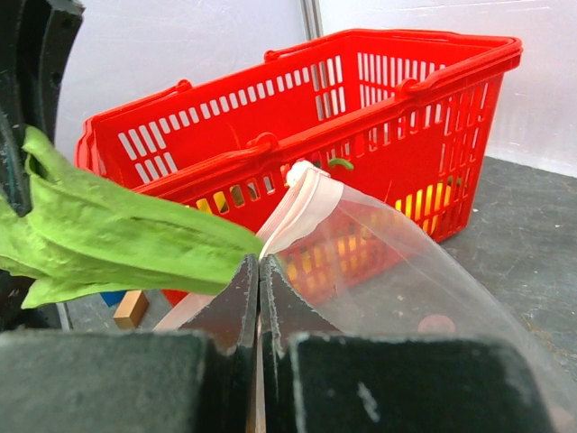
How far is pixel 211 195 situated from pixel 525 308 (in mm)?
352

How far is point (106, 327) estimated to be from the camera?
1.710 ft

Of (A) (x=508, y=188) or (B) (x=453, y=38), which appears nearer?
(B) (x=453, y=38)

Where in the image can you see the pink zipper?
[304,200]

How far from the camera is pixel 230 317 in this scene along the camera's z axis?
0.086 metres

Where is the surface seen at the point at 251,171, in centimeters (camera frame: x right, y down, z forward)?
(-3.1, -3.7, 32.0)

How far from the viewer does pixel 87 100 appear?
2.311 ft

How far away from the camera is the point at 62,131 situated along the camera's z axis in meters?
0.697

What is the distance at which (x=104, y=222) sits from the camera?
204 millimetres

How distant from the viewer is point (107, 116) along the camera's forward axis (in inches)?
20.55

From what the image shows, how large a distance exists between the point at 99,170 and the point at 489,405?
0.398 metres

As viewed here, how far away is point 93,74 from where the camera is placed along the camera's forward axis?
0.695m

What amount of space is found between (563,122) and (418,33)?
0.276 meters

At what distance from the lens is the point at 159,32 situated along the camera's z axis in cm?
73.7

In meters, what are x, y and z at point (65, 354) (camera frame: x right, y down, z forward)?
(-0.019, 0.012, 0.032)

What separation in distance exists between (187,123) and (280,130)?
153mm

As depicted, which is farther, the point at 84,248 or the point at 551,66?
the point at 551,66

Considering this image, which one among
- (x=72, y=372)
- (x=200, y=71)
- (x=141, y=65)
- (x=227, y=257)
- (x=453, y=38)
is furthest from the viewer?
(x=200, y=71)
